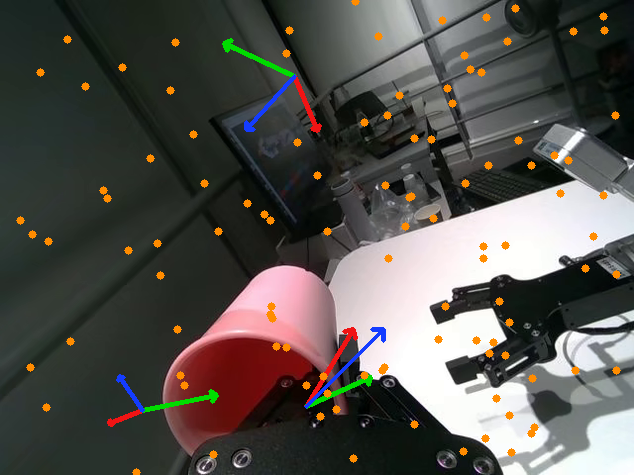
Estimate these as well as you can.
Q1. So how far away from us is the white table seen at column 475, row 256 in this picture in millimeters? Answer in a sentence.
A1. I'd estimate 602 millimetres.

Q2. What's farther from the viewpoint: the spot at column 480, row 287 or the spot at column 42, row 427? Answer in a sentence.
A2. The spot at column 42, row 427 is the farther one.

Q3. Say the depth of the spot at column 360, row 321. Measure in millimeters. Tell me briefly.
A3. Roughly 620 millimetres.

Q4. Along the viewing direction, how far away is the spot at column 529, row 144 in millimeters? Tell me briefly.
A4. Close to 2774 millimetres.

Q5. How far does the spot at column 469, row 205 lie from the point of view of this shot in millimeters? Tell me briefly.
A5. Around 1286 millimetres.

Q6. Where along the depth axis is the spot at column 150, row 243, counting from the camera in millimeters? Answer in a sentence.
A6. The depth is 826 millimetres.

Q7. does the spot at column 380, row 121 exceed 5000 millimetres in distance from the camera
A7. nope

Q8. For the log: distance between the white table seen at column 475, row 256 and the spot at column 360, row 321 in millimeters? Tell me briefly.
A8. Straight line: 207 millimetres.

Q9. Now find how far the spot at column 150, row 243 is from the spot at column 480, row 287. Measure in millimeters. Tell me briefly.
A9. Best guess: 688 millimetres.

